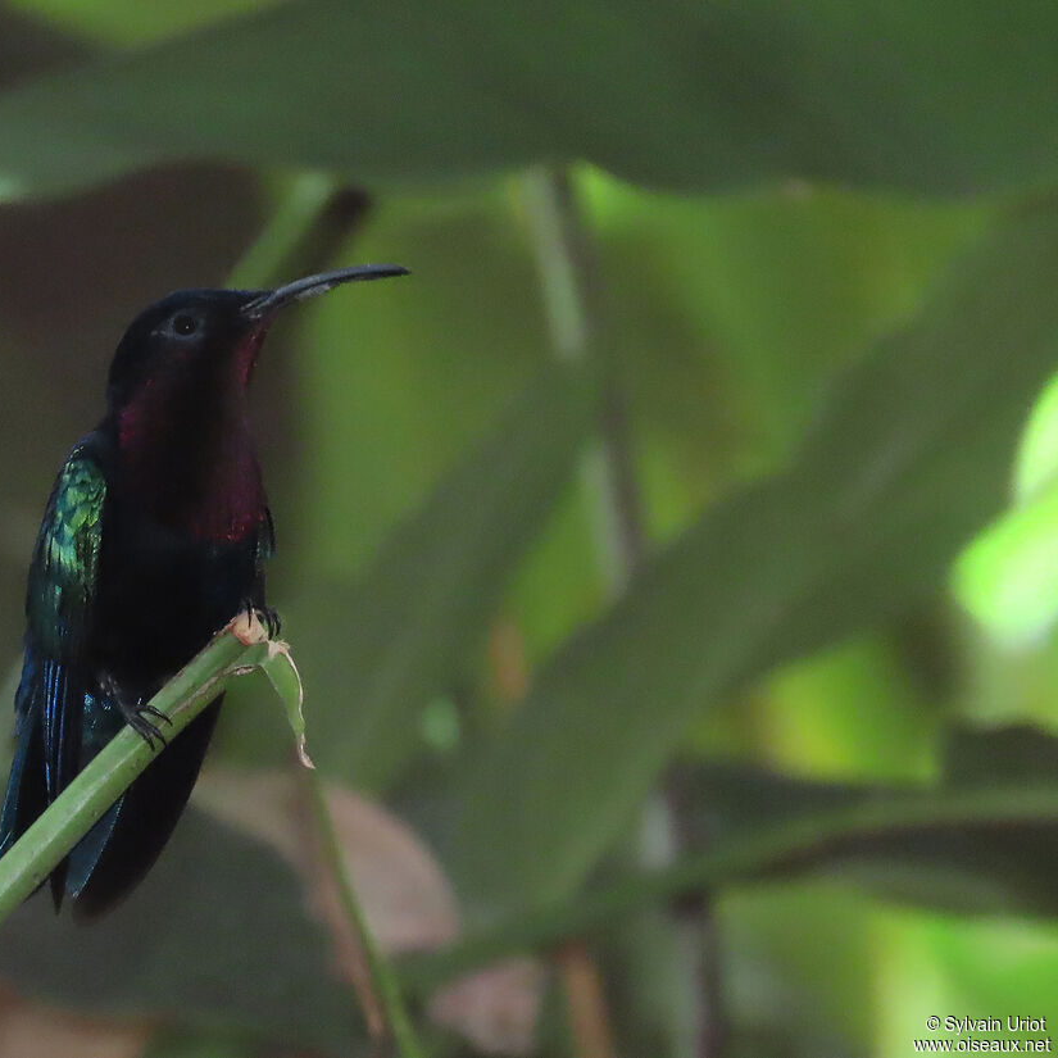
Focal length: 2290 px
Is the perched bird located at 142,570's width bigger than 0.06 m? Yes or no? no
